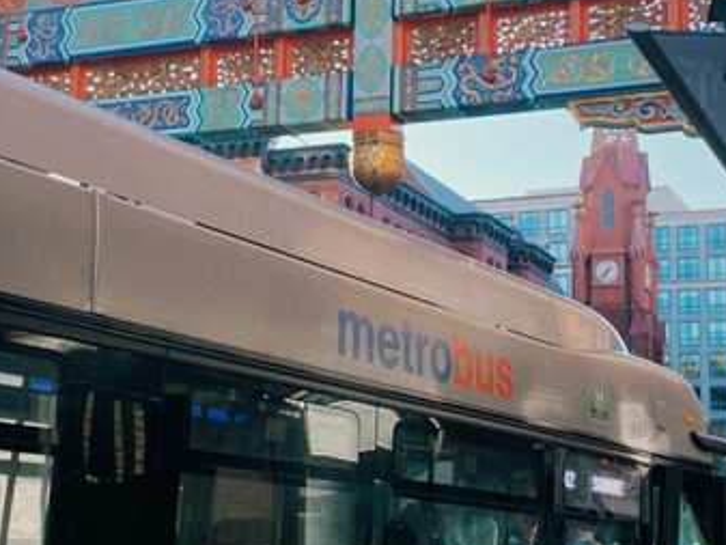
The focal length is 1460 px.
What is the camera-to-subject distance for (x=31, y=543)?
386 centimetres

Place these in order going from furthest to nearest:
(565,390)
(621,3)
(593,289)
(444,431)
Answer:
1. (593,289)
2. (621,3)
3. (565,390)
4. (444,431)

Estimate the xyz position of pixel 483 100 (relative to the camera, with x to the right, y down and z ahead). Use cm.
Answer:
(115, -164, 1392)

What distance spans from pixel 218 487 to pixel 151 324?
58 cm

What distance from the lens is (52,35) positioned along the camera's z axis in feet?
52.4

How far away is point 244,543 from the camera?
15.2 ft

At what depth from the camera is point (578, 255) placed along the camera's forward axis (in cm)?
4658

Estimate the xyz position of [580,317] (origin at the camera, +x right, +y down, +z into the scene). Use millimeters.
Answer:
(1117, 232, 7541)

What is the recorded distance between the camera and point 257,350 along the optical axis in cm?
479

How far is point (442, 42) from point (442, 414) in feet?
29.7

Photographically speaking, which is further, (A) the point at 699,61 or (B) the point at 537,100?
(B) the point at 537,100

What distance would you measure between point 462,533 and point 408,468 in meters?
0.48

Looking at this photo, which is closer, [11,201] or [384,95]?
[11,201]

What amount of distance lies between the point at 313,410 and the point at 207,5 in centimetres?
1081

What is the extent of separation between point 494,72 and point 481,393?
822cm

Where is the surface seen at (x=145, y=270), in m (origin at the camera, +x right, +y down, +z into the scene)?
(-0.66, -0.01, 4.38)

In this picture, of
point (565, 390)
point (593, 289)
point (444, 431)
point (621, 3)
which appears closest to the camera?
point (444, 431)

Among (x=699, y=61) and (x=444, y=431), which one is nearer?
(x=699, y=61)

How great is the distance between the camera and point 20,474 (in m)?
3.84

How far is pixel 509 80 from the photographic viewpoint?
45.4 feet

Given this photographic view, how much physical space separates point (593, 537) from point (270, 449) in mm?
2614

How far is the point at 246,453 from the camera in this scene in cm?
466

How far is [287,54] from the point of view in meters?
15.0
